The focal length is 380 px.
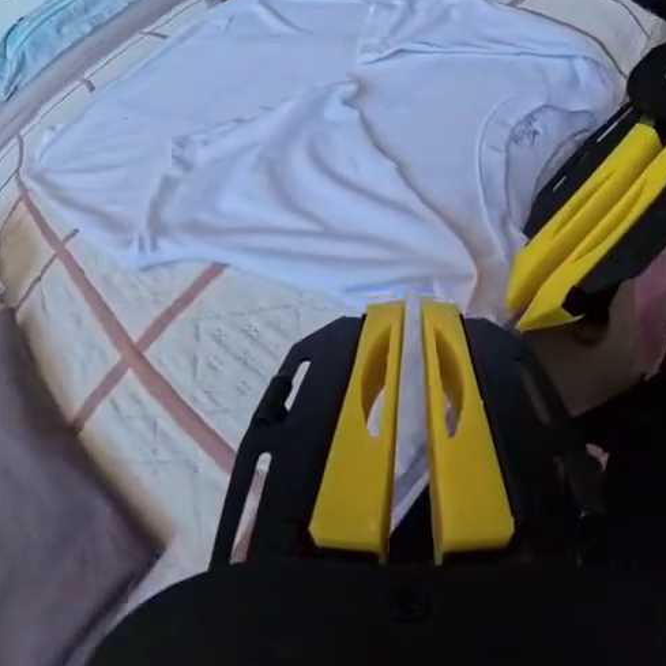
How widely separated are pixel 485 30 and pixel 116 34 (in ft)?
3.848

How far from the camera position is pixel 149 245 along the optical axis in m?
0.292

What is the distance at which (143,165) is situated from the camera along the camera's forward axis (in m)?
0.388

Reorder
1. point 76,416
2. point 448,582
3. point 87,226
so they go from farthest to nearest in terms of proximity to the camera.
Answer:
point 87,226 → point 76,416 → point 448,582

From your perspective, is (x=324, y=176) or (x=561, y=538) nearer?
(x=561, y=538)

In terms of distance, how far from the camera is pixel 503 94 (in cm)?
30.2

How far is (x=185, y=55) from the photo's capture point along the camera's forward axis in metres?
0.544

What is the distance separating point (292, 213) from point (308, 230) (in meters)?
0.022

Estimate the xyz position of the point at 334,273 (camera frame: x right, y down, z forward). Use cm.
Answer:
(0.1, -4.1, 25.9)

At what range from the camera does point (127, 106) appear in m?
0.502

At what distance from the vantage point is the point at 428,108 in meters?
0.310

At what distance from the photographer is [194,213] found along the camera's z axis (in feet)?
1.012

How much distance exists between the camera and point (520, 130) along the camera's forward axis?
0.942ft

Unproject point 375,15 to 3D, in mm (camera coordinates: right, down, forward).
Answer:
(42, -440, 421)

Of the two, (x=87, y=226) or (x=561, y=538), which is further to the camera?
(x=87, y=226)

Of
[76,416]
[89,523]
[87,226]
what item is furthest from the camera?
[87,226]

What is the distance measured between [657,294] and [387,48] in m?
0.549

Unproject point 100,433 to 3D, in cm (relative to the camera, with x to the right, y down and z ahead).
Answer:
(-17.4, 7.5, 25.5)

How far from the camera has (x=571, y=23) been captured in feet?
1.160

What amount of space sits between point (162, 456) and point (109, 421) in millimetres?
55

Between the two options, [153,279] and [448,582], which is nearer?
[448,582]

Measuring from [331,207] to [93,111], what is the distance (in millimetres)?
594

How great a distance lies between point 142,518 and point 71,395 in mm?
120
